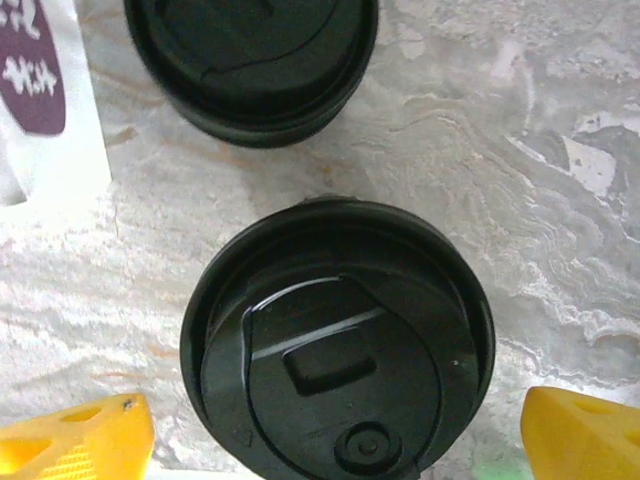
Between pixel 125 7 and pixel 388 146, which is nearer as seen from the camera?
pixel 125 7

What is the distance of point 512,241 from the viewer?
0.23 metres

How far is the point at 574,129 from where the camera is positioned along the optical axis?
21.0cm

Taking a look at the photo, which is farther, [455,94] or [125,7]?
[455,94]

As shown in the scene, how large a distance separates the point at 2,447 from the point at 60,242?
0.18 metres

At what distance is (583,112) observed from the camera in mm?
208

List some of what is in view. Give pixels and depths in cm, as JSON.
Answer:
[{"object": "takeout coffee", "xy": [337, 347], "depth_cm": 11.1}]

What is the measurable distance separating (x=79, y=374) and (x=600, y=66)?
31.8cm

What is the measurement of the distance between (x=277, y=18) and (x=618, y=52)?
0.17 metres

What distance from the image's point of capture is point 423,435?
0.12 m

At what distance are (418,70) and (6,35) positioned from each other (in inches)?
6.55

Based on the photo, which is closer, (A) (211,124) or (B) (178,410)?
(A) (211,124)

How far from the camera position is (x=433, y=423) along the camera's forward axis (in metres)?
0.12

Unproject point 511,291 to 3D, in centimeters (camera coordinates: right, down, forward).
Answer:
(10.5, 2.8, 23.2)

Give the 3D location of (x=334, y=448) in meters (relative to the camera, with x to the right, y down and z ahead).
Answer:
(0.004, 0.058, 0.119)

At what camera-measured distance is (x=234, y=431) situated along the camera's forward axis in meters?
0.12

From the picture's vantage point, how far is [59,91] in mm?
183

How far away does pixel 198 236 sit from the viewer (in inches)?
8.87
